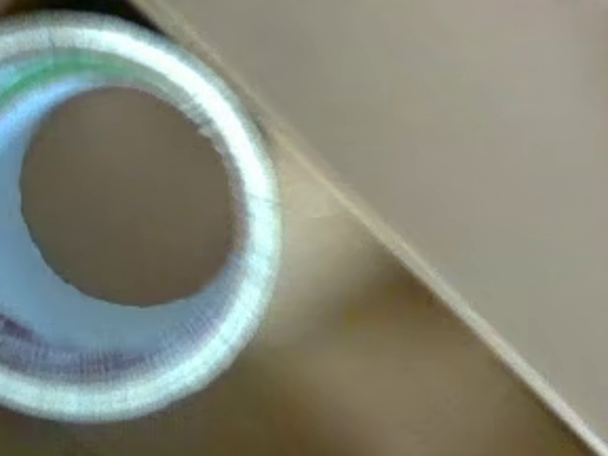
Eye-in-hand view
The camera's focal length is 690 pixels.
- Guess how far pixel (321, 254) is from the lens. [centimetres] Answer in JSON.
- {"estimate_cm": 24.1}
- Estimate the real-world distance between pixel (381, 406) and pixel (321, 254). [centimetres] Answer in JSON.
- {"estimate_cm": 6.3}
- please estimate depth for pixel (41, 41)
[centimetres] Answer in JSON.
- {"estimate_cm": 14.9}
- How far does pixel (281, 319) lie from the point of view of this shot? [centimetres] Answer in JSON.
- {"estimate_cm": 24.4}
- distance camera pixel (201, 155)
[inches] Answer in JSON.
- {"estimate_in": 9.1}
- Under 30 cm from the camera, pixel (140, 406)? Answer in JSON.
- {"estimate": true}
